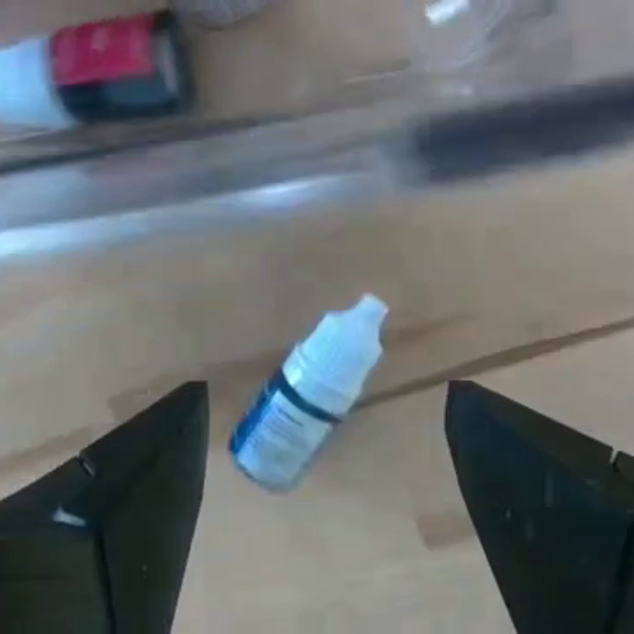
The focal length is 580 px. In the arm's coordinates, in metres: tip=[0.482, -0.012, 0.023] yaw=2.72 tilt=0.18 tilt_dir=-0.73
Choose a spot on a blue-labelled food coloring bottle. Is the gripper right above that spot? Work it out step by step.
Blue-labelled food coloring bottle: at (302, 397)
Spot straight below the gripper: (349, 373)
Gap right in the image ~ -0.011 m
Gap up in the image ~ -0.005 m
Image right, in the arm's axes = (cos(yaw), sin(yaw)) = (cos(2.72), sin(2.72)) = (-0.912, 0.409)
Image up, in the arm's axes = (-sin(yaw), cos(yaw)) = (-0.409, -0.912)
Move = gap right * image right + gap up * image up = -0.011 * (-0.912, 0.409) + (-0.005) * (-0.409, -0.912) = (0.012, 0.000) m
Goal = tip + move = (0.482, -0.012) + (0.012, 0.000) = (0.494, -0.012) m
Length of the move = sqrt(0.012**2 + 0.000**2) = 0.012 m
Lined up (within 0.02 m)? 0.012 < 0.02, so yes
